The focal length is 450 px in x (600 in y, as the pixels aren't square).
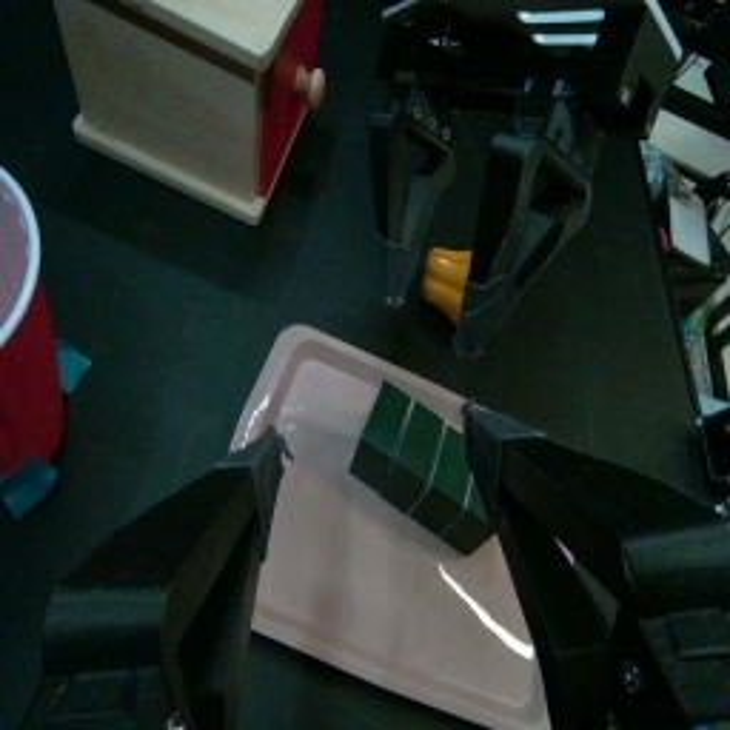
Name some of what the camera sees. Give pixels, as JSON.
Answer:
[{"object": "pink tray", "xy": [332, 603]}, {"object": "sushi roll", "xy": [432, 471]}]

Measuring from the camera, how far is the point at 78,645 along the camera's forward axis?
2.68 inches

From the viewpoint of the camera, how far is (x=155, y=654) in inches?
2.68

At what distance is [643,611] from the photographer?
71 mm

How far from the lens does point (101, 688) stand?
0.068 meters
